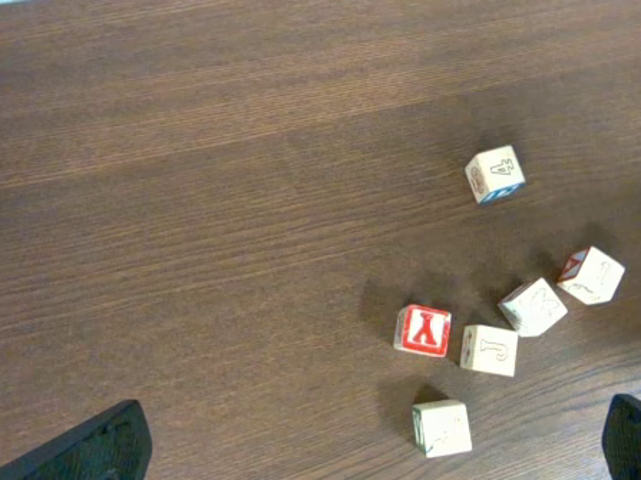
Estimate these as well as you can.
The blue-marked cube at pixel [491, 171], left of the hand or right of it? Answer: Hmm, right.
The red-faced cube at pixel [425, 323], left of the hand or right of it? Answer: Hmm, right.
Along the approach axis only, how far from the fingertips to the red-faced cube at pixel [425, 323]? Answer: The red-faced cube at pixel [425, 323] is 191 mm ahead.
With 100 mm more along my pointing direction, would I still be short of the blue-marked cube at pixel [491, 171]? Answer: yes
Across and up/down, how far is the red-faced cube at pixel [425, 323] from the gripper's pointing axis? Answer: The alignment correction needed for the red-faced cube at pixel [425, 323] in the gripper's own frame is 30 mm right and 104 mm down.
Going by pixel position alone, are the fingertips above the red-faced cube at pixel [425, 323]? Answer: No.
